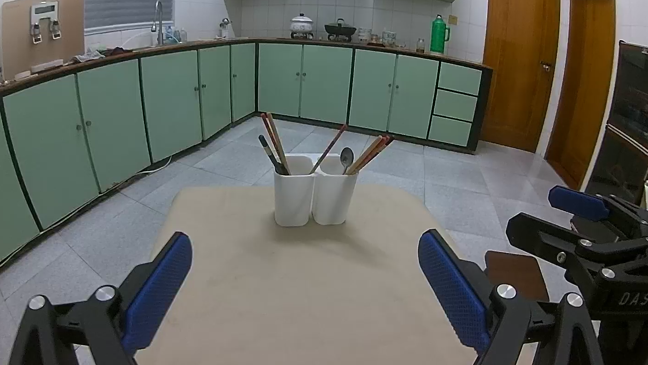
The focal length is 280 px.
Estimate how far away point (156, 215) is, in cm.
128.4
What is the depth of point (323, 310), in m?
0.361
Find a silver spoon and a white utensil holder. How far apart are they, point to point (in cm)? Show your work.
Silver spoon: pixel (346, 155), depth: about 54.6 cm
White utensil holder: pixel (333, 188), depth: about 49.7 cm
Offset across the image: about 6.5 cm
Depth offset = 54.6 - 49.7 = 4.9 cm
Total distance = sqrt(offset across the image^2 + depth offset^2) = sqrt(6.5^2 + 4.9^2) = 8.1 cm
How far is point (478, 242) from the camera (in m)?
1.188
